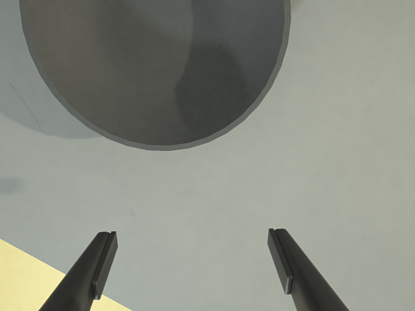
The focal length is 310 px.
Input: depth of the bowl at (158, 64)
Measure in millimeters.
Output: 172mm.
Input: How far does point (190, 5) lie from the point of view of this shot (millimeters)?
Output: 163mm.
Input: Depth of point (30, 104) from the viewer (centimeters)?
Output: 18.0cm.
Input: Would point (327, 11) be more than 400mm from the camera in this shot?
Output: Nope.
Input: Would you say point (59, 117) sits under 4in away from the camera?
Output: Nope.
